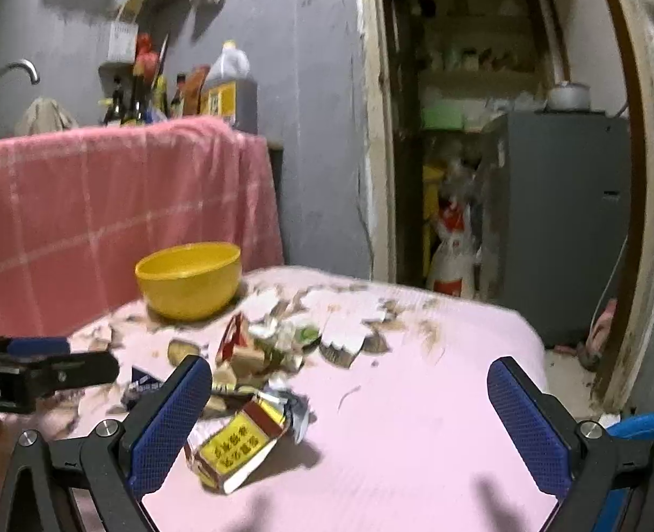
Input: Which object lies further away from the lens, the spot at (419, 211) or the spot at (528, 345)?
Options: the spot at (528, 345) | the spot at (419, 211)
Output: the spot at (419, 211)
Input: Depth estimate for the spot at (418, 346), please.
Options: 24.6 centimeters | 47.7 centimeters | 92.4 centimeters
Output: 24.6 centimeters
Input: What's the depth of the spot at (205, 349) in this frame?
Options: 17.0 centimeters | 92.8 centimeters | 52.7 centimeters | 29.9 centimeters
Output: 29.9 centimeters
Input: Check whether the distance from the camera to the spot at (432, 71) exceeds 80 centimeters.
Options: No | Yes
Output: Yes
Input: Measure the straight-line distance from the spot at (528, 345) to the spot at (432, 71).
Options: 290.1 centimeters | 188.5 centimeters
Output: 188.5 centimeters
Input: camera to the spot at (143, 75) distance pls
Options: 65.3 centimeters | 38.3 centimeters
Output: 65.3 centimeters
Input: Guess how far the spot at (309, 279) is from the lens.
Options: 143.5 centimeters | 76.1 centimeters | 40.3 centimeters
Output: 40.3 centimeters
